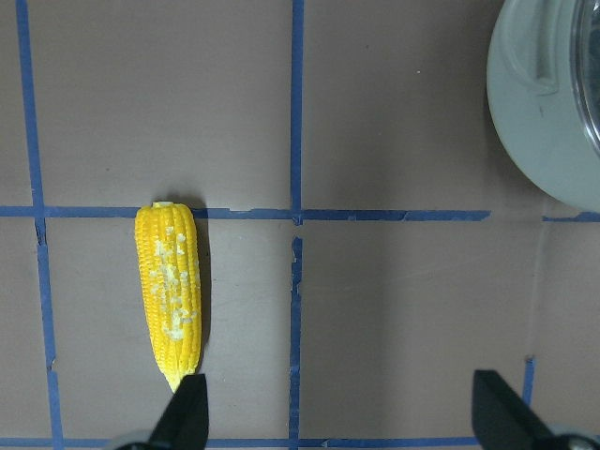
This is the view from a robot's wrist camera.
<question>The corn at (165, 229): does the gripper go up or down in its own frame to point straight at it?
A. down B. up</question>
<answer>B.</answer>
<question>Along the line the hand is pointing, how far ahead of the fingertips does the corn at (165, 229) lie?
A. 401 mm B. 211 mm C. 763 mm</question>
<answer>B.</answer>
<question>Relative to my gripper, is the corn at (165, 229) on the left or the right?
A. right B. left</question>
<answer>B.</answer>
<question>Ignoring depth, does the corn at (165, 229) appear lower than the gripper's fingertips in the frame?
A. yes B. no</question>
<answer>B.</answer>
